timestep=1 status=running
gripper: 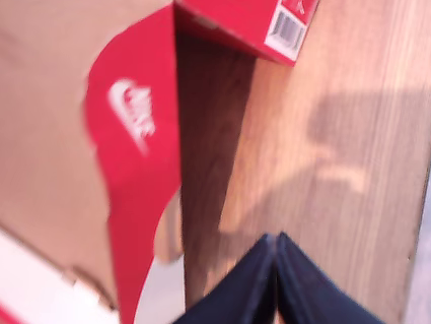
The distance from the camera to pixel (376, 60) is 9.2 inches.
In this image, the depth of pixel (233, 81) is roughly 10.9 inches.
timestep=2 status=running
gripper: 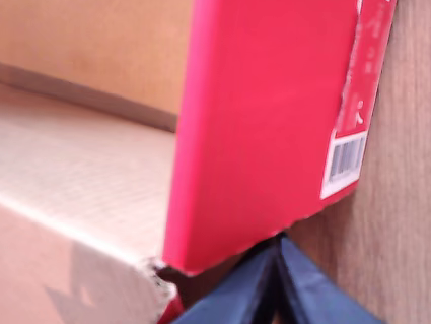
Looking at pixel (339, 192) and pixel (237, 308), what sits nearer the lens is pixel (237, 308).
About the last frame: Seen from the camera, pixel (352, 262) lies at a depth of 7.4 inches.
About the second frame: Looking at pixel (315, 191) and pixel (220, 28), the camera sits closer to pixel (220, 28).
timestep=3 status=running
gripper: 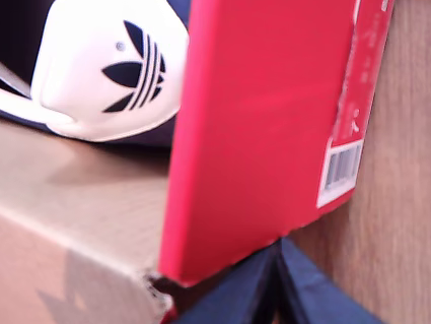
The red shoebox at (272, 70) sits 3.9 inches from the camera.
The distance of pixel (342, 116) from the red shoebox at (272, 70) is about 2.0 inches.
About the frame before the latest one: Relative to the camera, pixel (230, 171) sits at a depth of 3.8 inches.
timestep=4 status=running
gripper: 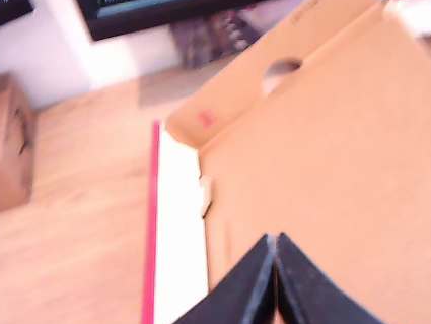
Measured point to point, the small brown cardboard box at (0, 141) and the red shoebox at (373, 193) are 12.8 inches apart.
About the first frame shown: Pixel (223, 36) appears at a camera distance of 8.8 inches.
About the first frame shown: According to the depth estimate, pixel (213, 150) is 11.1 inches from the camera.
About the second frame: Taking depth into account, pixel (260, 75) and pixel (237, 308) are 1.9 inches apart.
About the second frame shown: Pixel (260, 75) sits 3.8 inches from the camera.
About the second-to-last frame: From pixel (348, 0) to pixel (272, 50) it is 1.6 inches.
